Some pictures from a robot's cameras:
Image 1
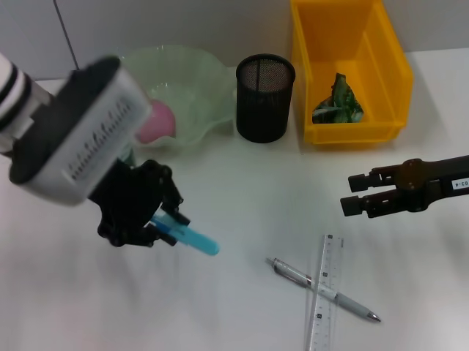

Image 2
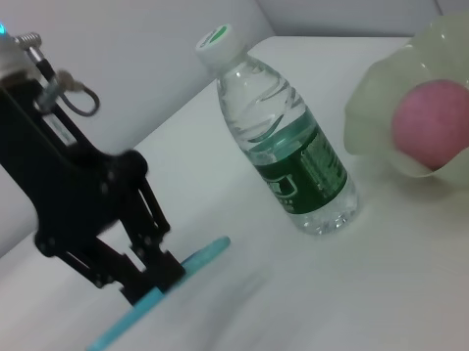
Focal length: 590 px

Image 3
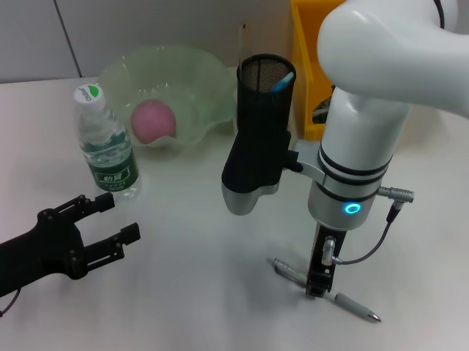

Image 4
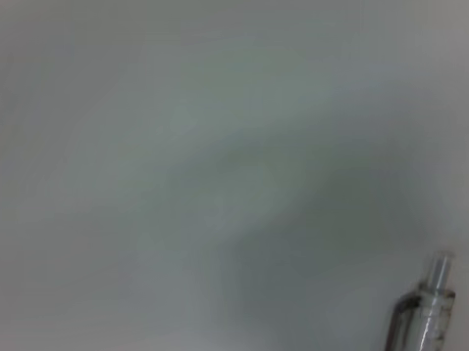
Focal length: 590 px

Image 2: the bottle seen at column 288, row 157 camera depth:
43 cm
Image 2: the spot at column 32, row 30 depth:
81 cm
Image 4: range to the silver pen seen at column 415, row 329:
18 cm
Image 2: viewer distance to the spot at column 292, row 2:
84 cm
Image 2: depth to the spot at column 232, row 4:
93 cm
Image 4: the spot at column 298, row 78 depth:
18 cm
